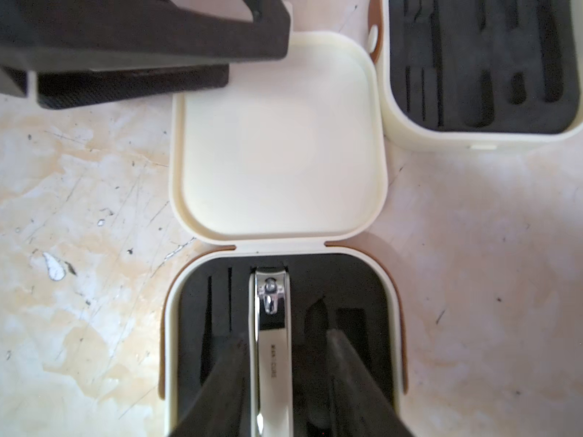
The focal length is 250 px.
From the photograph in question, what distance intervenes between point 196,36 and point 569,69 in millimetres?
185

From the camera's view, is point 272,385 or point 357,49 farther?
point 357,49

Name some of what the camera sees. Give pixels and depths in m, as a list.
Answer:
- cream case (397, 321): 0.120 m
- large silver clipper (272, 363): 0.114 m

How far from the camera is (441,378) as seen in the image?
13.1 centimetres

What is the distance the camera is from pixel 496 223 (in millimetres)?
140

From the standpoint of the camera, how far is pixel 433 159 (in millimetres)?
141

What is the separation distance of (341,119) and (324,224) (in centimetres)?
5.5

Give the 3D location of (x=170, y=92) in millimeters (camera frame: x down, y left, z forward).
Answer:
(-58, 59, 118)

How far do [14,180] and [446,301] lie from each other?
24.6 cm

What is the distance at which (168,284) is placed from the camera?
0.425 ft

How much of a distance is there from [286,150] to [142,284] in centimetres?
10.2

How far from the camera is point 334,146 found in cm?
13.3

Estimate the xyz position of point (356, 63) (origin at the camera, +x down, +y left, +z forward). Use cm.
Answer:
(-8.2, -3.6, 13.9)

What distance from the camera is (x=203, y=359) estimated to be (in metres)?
0.116

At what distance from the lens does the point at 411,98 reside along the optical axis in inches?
5.13

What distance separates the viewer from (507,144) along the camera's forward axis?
0.131 meters

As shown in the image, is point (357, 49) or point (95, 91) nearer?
point (95, 91)
